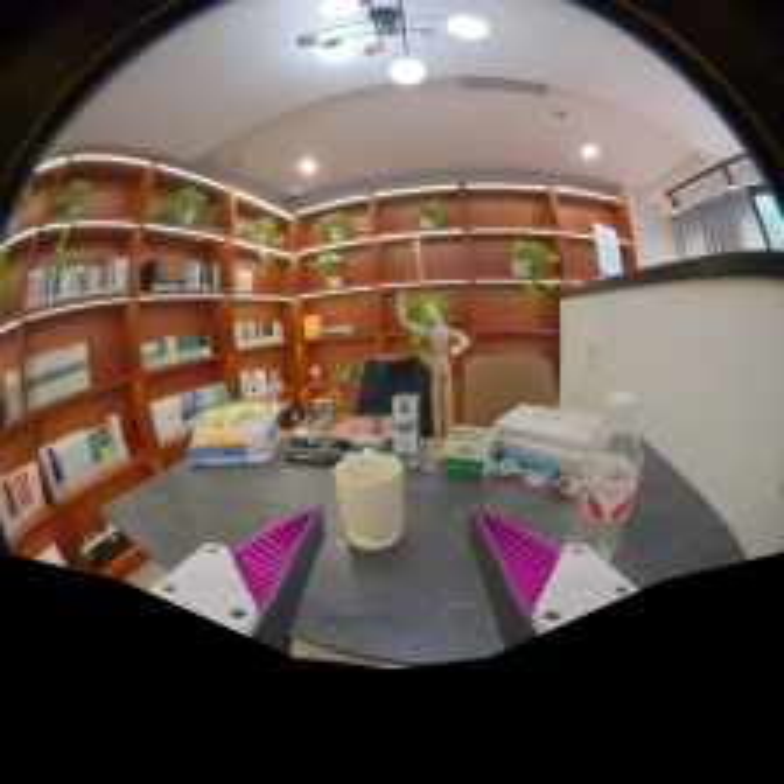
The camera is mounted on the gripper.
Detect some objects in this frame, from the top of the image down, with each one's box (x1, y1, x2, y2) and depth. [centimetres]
- wooden bookshelf: [0, 150, 637, 570]; 260.9 cm
- green potted plant: [154, 189, 217, 228]; 127.8 cm
- green potted plant: [416, 200, 448, 231]; 217.7 cm
- green potted plant: [315, 214, 354, 242]; 234.1 cm
- green potted plant: [248, 217, 276, 245]; 209.8 cm
- green potted plant: [508, 238, 560, 301]; 208.2 cm
- green potted plant: [312, 252, 346, 287]; 244.8 cm
- wooden mannequin figure: [399, 290, 469, 462]; 65.6 cm
- beige chair: [462, 354, 556, 427]; 115.2 cm
- black chair: [354, 354, 434, 438]; 130.2 cm
- green potted plant: [326, 360, 357, 406]; 265.7 cm
- clear plastic water bottle: [567, 392, 644, 560]; 21.8 cm
- green and white box: [392, 392, 420, 455]; 65.4 cm
- green and white box: [444, 427, 497, 480]; 54.6 cm
- cream mug: [332, 452, 406, 550]; 34.6 cm

